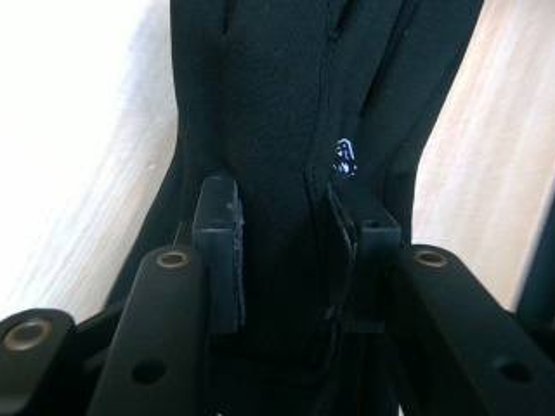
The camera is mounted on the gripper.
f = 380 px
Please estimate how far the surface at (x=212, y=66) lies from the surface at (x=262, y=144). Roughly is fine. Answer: 25 millimetres.
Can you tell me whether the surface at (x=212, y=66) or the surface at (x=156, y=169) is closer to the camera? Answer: The surface at (x=212, y=66).
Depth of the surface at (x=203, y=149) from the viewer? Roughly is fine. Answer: 105 millimetres.
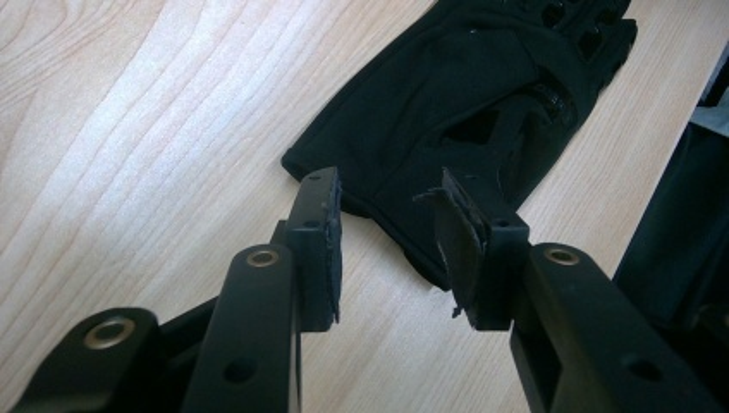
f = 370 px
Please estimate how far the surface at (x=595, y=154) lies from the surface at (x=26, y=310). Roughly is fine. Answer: 268 millimetres.
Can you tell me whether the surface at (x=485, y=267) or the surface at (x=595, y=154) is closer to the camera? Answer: The surface at (x=485, y=267).
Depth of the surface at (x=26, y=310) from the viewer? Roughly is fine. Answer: 138 millimetres.
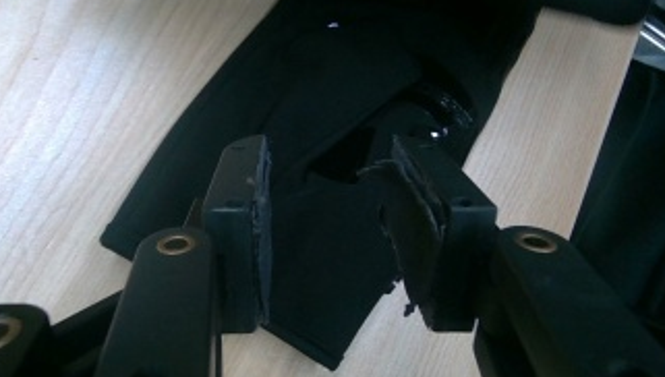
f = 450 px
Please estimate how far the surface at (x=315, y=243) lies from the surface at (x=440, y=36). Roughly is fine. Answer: 99 millimetres.
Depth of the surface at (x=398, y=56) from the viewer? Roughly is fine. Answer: 176 millimetres.
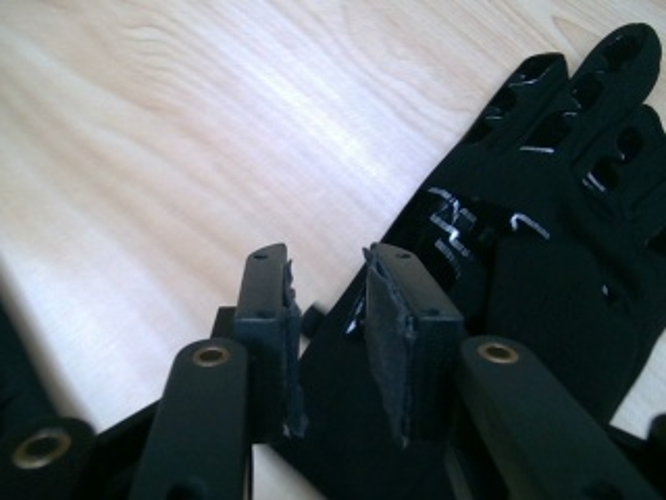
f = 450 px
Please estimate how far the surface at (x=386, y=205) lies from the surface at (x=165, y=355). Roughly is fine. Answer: 105 millimetres.
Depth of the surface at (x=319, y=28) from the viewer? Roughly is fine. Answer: 207 millimetres.
